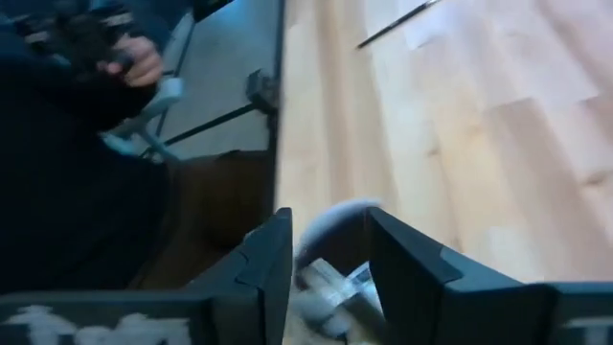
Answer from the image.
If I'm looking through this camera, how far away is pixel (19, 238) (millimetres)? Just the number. 436
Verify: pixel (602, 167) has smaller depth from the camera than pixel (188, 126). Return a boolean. True
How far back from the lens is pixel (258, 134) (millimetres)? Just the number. 1777
